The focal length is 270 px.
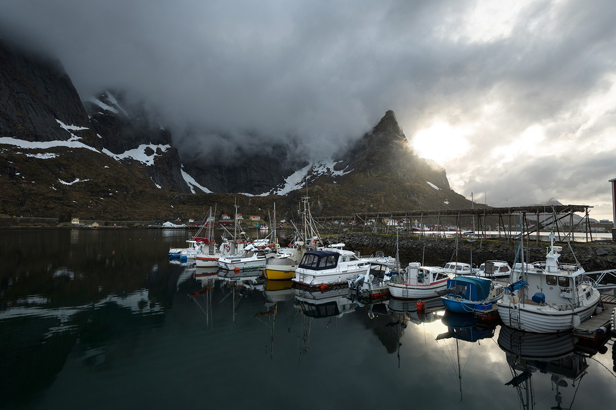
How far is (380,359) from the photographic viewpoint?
13.7m

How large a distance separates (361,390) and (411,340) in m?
6.71

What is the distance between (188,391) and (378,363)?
28.2 feet

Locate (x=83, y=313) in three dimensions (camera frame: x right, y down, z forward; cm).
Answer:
(-1617, 781, 1933)

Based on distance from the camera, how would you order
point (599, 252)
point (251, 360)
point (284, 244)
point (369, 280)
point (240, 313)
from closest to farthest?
point (251, 360) → point (240, 313) → point (369, 280) → point (599, 252) → point (284, 244)

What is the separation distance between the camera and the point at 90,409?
9.34 metres

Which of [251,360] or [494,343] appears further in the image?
[494,343]

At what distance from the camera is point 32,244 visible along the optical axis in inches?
2308

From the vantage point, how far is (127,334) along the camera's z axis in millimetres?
16000

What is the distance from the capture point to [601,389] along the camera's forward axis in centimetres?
1102

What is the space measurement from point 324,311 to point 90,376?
48.7ft

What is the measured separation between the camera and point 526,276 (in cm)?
1766

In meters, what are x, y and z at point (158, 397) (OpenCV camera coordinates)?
(-5.65, 7.25, 10.11)

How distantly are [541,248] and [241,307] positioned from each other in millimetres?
46510

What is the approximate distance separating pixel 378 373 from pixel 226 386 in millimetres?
6671

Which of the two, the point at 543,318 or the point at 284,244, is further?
the point at 284,244

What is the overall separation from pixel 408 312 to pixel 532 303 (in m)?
8.02

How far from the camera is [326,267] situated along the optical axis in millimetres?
28516

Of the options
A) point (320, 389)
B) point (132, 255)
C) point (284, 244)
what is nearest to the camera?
point (320, 389)

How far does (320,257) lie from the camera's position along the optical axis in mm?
28344

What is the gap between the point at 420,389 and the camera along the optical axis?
11164 mm

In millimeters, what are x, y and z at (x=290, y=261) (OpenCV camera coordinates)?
(-2120, 6923, 32688)

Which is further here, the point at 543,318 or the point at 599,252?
the point at 599,252
